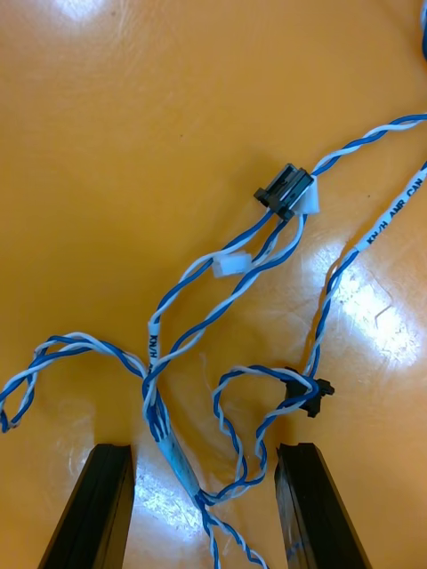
Please report the distance between the lens and point (175,128). Measure in cm. A rough figure will do. 8cm
Please report the distance between the lens and point (25,534). Measure in cm. A rough figure will do. 11cm
Please report the distance between the lens and point (19,376). Measure in cm. A rough figure will do. 9cm
Please report the distance between the lens and point (244,261). Measure in cm. A rough figure will do. 8cm
Please report the distance between the lens and point (101,356). Measure in cm. A rough figure will do. 9cm
Please report the distance between the lens and point (63,534). Measure in cm. A rough figure will do. 7cm
How far would I have to move to get from point (101,356) to point (175,128) in a straight line (cm)? A rough figure will do. 6cm
